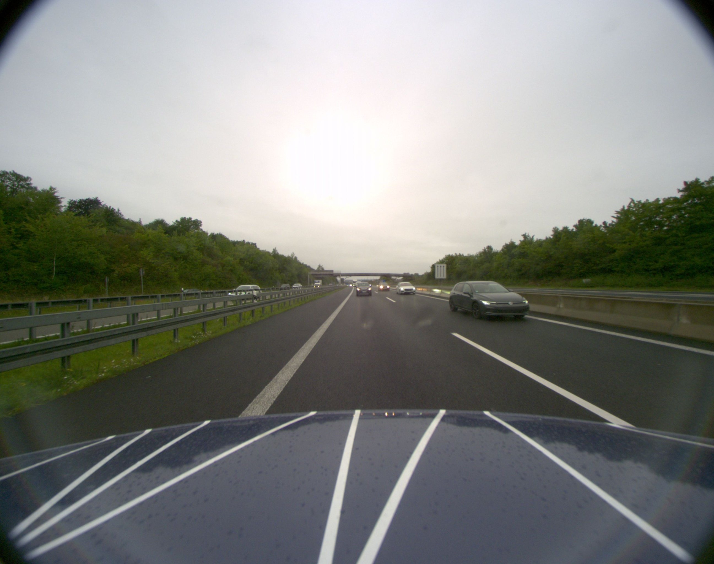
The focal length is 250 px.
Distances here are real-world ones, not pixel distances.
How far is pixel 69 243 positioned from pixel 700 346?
160 ft

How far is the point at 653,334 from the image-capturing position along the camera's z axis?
6368mm

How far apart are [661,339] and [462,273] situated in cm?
7478

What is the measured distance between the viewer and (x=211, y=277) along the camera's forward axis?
165 ft

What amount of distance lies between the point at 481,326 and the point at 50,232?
4526 centimetres

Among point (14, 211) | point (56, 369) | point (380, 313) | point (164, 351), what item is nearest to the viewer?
point (56, 369)

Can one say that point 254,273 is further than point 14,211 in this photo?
Yes

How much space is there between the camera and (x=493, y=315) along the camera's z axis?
9.48 meters

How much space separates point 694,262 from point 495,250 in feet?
136

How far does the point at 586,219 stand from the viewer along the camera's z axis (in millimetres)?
42142

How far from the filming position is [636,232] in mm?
32901

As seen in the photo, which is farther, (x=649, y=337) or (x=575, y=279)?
(x=575, y=279)

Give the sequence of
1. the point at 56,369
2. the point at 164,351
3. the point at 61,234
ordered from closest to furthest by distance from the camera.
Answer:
the point at 56,369 < the point at 164,351 < the point at 61,234

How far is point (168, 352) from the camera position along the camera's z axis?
20.9 feet

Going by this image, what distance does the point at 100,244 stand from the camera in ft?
122

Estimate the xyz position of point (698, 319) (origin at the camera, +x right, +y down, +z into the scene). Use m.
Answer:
(7.69, 0.77, 5.67)

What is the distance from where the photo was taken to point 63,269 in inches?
1222

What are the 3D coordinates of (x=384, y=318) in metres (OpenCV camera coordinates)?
(1.17, 1.54, 11.44)

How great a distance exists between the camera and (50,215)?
109 ft

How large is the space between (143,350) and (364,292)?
77.1 ft

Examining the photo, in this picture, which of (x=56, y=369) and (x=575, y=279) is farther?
(x=575, y=279)

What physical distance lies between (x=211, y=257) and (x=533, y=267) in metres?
68.0

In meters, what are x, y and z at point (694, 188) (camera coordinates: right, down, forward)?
(38.37, -10.94, 28.60)
